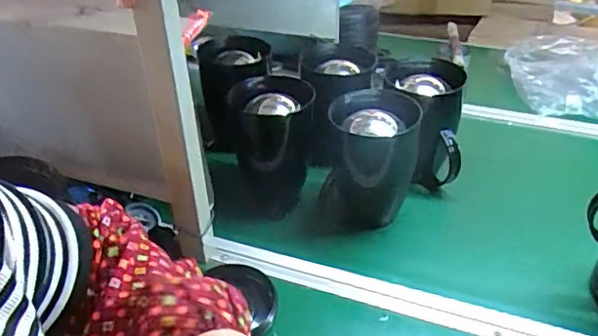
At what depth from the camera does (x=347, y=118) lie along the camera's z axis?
77.7cm

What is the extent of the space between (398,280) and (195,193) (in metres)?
0.300

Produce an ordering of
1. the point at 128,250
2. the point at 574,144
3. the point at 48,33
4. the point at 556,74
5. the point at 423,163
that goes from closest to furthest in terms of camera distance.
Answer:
the point at 128,250 → the point at 48,33 → the point at 423,163 → the point at 574,144 → the point at 556,74

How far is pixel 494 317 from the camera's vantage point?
0.695m

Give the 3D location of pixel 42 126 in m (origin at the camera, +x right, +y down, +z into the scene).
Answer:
(-0.395, -0.064, 0.837)

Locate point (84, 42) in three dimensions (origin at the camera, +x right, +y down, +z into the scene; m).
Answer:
(-0.275, -0.161, 0.697)

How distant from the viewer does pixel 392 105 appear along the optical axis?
796 mm

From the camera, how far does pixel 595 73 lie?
3.583 ft

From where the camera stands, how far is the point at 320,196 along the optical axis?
0.854 meters

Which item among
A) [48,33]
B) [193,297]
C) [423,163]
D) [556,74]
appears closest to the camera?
[193,297]

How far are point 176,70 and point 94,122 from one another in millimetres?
238

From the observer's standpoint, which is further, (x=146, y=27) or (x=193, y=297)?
(x=146, y=27)

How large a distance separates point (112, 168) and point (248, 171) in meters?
0.211

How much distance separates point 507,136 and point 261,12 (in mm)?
576

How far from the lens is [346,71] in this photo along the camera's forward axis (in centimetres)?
90.2

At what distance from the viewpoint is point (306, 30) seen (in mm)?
1166

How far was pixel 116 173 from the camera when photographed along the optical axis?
0.838m

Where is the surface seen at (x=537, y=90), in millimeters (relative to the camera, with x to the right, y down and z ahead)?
(500, -162, 1136)

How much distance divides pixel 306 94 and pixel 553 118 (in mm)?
568

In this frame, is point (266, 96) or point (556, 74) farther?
point (556, 74)

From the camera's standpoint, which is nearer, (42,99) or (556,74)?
(42,99)

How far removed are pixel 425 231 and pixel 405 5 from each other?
134.8 centimetres

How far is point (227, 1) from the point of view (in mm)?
1206
